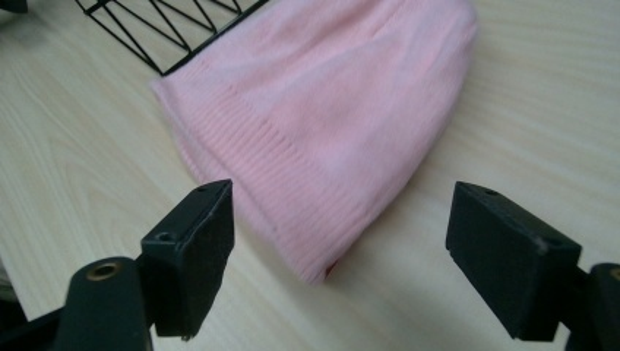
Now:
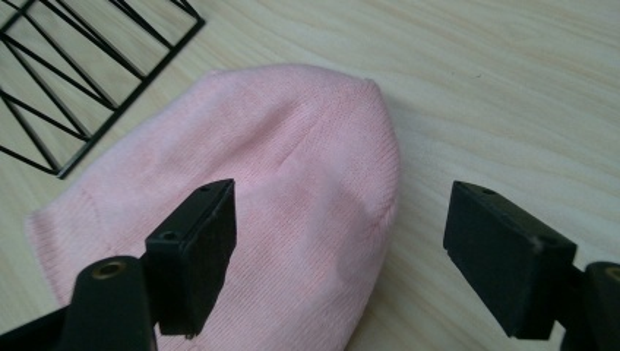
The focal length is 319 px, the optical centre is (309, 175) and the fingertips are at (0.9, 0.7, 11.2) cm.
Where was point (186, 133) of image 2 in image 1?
[304, 6]
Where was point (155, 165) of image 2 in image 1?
[272, 36]
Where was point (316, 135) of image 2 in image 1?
[404, 11]
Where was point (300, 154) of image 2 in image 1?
[391, 25]
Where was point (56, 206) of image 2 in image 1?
[177, 75]
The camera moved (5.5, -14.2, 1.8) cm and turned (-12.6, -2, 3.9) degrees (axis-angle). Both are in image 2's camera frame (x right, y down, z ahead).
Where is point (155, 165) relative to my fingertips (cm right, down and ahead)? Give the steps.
In image 1: (272, 36)
Lens distortion: small
Without the rotation = (272, 36) rotated by (12.6, 2, -3.9) degrees = (266, -54)
Shift in y = -54 - 165 = -219 px
Pixels from centre = -54 - 175 = -229 px
Depth = (focal length * move down - pixels from centre * move ahead) / shift = (319 * (-14.2) - (-229) * 1.8) / (-219) = (-4529.8 - (-412.2)) / (-219) = -4117.6 / (-219) = 18.8 cm
Right of the camera = (x - centre x) * depth / focal length = (155 - 309) * 18.8 / 319 = -9.1 cm
Down from the camera = (y - centre y) * depth / focal length = (165 - 175) * 18.8 / 319 = -0.6 cm
Offset = (right, down, depth) - fingertips = (-9.1, -0.6, 18.8) - (0.9, 0.7, 11.2) = (-10.0, -1.3, 7.6) cm
Is that point where the fingertips would close? no
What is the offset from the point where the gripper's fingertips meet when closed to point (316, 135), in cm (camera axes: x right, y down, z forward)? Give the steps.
In image 1: (404, 11)
Lens distortion: small
Without the rotation = (404, 11) rotated by (12.6, 2, -3.9) degrees = (417, -102)
Shift in y = -102 - 135 = -237 px
Pixels from centre = -102 - 175 = -277 px
Depth = (focal length * move down - pixels from centre * move ahead) / shift = (319 * (-14.2) - (-277) * 1.8) / (-237) = (-4529.8 - (-498.6)) / (-237) = -4031.2 / (-237) = 17.0 cm
Right of the camera = (x - centre x) * depth / focal length = (316 - 309) * 17.0 / 319 = 0.4 cm
Down from the camera = (y - centre y) * depth / focal length = (135 - 175) * 17.0 / 319 = -2.1 cm
Offset = (right, down, depth) - fingertips = (0.4, -2.1, 17.0) - (0.9, 0.7, 11.2) = (-0.5, -2.8, 5.8) cm
Is that point where the fingertips would close? no
